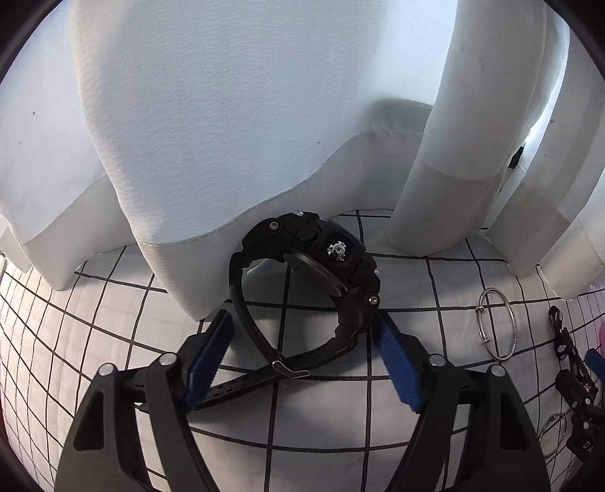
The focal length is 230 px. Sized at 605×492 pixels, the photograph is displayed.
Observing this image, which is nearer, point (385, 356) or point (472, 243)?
point (385, 356)

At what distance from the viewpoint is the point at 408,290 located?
0.397 feet

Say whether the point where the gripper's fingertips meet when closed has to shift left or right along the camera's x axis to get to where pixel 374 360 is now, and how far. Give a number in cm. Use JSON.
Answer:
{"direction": "right", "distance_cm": 3.5}

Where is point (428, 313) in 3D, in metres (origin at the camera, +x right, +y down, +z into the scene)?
(0.070, 0.033, 0.112)

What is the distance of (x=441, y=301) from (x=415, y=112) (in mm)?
108

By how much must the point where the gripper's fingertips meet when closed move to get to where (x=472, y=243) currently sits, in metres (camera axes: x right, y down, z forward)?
(0.129, -0.042, 0.010)

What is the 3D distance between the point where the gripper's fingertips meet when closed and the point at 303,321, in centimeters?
1.9

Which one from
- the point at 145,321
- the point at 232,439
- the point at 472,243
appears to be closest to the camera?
the point at 232,439

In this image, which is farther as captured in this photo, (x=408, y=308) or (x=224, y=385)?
(x=408, y=308)

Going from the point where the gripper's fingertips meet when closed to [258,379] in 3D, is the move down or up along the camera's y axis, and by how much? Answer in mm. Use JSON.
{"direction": "down", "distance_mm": 21}

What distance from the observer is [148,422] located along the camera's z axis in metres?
0.073

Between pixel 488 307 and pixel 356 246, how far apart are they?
0.349ft

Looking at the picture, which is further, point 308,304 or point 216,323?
point 308,304

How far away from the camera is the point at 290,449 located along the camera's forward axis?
7.4 cm

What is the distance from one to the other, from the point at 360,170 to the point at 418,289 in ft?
0.251

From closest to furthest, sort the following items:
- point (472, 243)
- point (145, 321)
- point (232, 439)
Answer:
1. point (232, 439)
2. point (145, 321)
3. point (472, 243)

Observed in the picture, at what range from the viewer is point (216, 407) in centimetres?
8.4

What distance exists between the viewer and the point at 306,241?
0.093m

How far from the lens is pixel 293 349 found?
0.339ft

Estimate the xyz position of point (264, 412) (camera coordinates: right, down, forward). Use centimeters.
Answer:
(-1.7, 7.1, 8.4)

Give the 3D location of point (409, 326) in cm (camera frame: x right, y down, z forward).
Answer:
(5.6, 3.9, 10.8)

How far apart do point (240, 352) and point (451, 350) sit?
11.0 centimetres

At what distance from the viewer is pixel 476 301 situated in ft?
0.373

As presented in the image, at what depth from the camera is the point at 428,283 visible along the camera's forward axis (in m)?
0.123

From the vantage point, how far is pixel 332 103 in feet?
0.244

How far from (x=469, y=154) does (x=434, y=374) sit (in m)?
0.076
